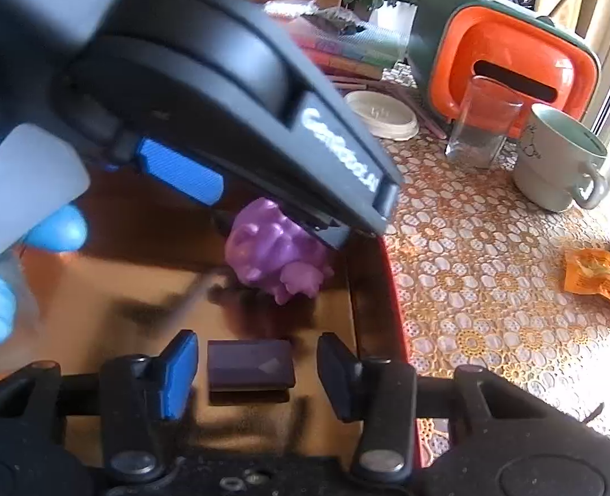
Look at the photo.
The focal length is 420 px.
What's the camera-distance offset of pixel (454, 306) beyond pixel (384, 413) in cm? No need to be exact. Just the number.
17

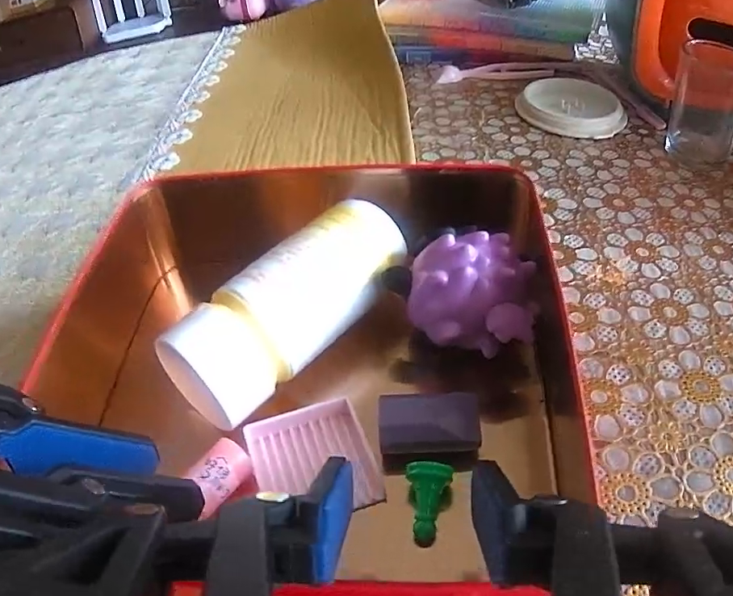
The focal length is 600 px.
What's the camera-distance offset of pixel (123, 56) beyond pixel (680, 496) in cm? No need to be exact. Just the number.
40

